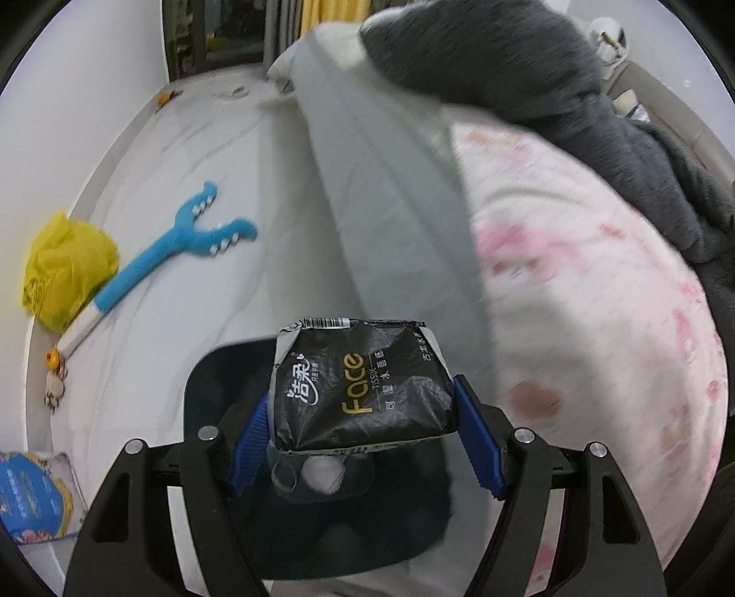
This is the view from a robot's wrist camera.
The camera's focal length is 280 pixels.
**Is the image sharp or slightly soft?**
Slightly soft

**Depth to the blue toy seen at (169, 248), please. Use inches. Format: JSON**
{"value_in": 22.1}

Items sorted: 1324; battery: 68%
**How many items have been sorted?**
1324 items have been sorted.

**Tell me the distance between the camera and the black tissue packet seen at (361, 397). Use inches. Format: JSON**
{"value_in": 4.0}

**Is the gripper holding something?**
Yes, it is

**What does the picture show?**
A gripper holds a black tissue packet above a dark bin beside a bed, with a blue toy and a yellow bag on the pale floor.

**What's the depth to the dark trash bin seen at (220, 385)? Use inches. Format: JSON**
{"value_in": 9.8}

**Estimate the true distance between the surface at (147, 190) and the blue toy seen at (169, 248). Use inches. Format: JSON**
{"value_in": 15.2}

